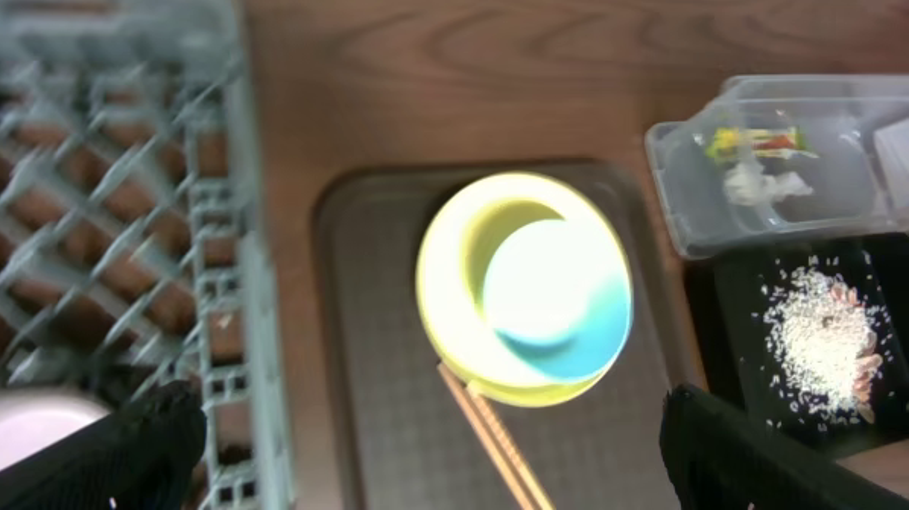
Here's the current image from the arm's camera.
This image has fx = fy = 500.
Operator: The plate near [446, 284] left of the gripper? Reply YES or NO.
Robot: NO
Operator: Give the distance from the end effector fingertips to the rack near [90, 192].
Robot: 34.0 cm
Operator: After going 13 cm forward, am I still short of the plate near [446, 284]? Reply YES or NO.
Robot: YES
